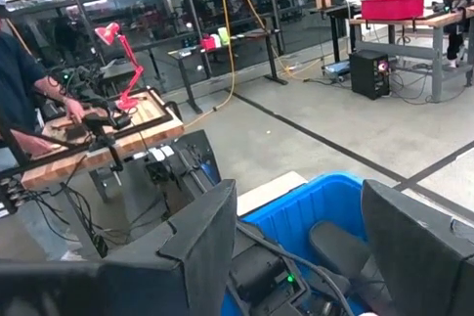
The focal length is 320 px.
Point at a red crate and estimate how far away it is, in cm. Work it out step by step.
Position in the image: (397, 7)
Endpoints: (362, 7), (423, 7)
Span in pixels = 423 - 362 = 61 px
Physical span ≈ 63.9 cm
Depth = focal length * physical span / span in pixels = 320 * 63.9 / 61 = 335.2 cm
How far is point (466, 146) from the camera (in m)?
2.507
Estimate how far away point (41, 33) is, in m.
4.332
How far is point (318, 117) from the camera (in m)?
3.547
